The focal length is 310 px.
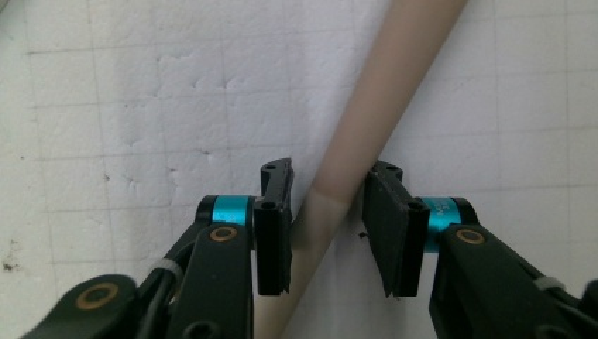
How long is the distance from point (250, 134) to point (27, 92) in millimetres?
84

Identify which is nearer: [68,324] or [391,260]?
[68,324]

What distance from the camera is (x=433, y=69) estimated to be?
0.108 meters

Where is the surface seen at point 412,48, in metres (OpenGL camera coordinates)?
(0.030, 0.032, -0.080)

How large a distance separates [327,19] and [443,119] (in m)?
0.054

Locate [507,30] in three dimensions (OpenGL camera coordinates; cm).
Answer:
(7.3, 4.9, -10.6)

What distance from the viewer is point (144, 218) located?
0.375ft

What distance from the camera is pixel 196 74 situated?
0.361ft

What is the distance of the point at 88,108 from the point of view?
0.112 m

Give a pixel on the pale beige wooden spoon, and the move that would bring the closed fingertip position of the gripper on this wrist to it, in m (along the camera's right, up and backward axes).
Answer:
(374, 119), offset (0.010, 0.021, 0.032)

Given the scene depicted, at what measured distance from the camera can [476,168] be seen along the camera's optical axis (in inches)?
4.30

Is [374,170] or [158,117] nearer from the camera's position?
[374,170]

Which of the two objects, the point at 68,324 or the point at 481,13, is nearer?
the point at 68,324

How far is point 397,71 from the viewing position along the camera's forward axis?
8.1 centimetres

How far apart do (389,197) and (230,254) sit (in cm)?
3.9

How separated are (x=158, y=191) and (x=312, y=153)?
0.059m

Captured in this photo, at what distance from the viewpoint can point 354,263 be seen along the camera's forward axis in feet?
0.371

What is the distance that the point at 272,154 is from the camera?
0.365ft
